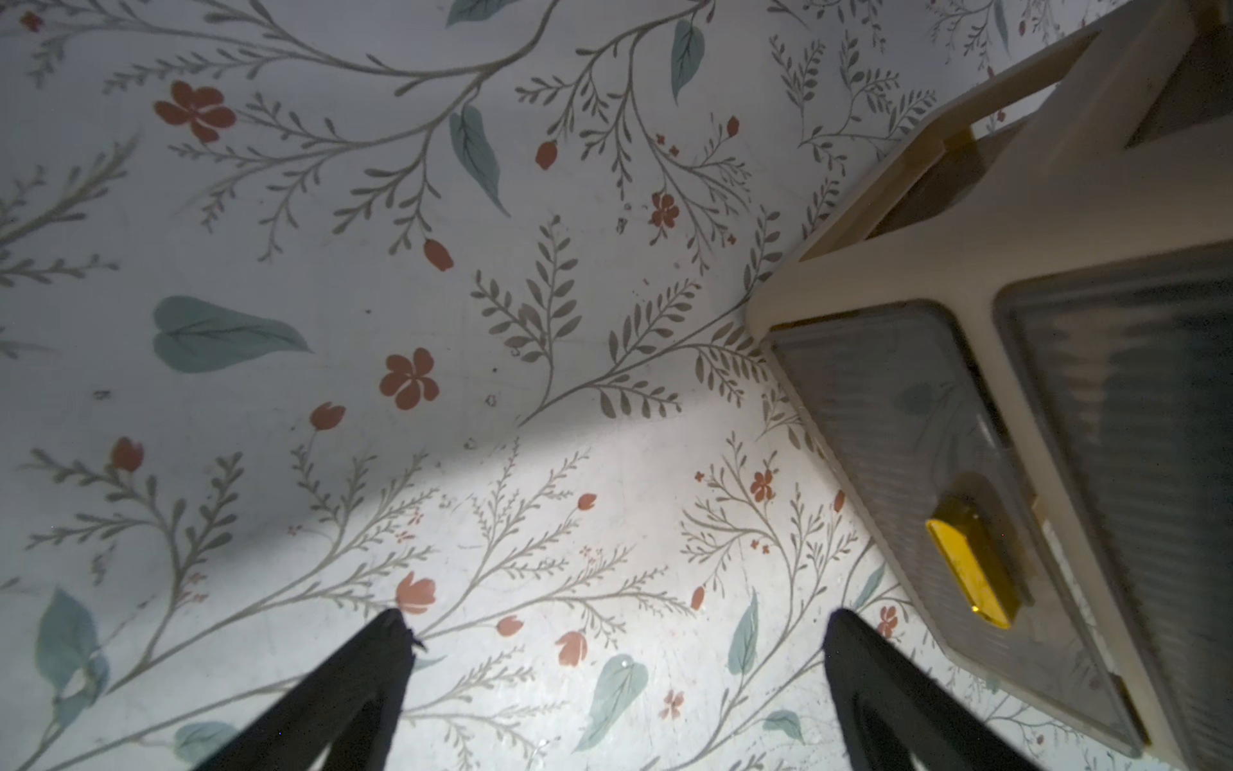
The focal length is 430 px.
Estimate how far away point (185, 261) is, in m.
0.11
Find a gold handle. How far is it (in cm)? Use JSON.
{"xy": [957, 528], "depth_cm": 14.1}
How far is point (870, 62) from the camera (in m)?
0.22
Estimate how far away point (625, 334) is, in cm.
16.0
